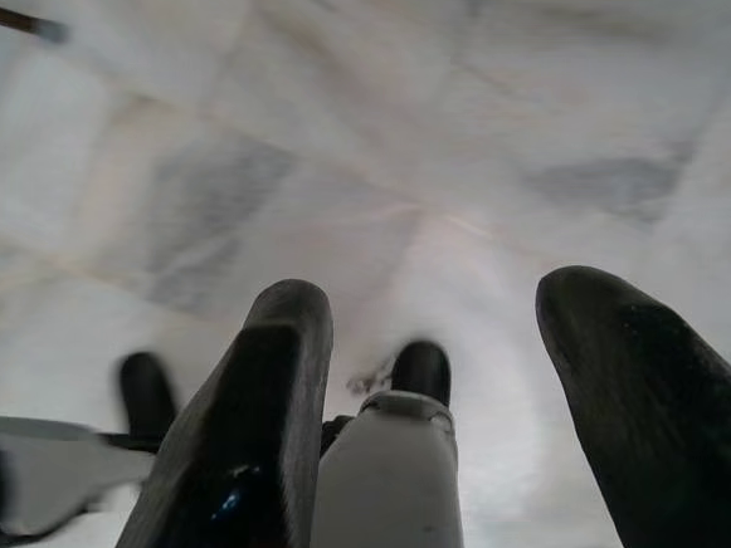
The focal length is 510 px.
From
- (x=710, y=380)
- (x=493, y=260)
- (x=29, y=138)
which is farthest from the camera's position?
(x=29, y=138)

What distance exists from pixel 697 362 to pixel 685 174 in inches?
27.48

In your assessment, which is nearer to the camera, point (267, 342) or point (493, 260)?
point (267, 342)

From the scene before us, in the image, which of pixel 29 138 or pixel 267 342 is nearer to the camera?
pixel 267 342

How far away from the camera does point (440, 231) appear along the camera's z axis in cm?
64.8

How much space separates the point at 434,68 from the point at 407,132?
9.4cm

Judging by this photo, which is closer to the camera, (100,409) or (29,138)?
(100,409)

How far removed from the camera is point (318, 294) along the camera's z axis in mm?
100

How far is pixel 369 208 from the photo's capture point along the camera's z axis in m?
0.655

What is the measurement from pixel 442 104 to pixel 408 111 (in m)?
0.045

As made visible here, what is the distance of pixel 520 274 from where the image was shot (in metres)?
0.638

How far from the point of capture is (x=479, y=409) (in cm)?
62.7

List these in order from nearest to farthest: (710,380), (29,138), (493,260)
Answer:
(710,380) → (493,260) → (29,138)

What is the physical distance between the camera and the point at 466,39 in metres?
0.667

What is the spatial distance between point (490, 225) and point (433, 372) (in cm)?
19.9

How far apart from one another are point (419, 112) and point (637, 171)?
288mm

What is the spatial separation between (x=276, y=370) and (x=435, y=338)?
586 millimetres

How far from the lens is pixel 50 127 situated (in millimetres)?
755

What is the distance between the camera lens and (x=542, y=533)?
612 millimetres

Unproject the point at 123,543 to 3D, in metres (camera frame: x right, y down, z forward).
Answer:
(-0.027, 0.031, 0.057)

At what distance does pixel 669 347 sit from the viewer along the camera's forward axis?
0.214 ft

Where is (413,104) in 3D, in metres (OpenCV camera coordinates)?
(0.062, -0.219, 0.662)

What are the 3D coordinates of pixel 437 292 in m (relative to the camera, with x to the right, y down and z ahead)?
(0.091, 0.024, 0.642)
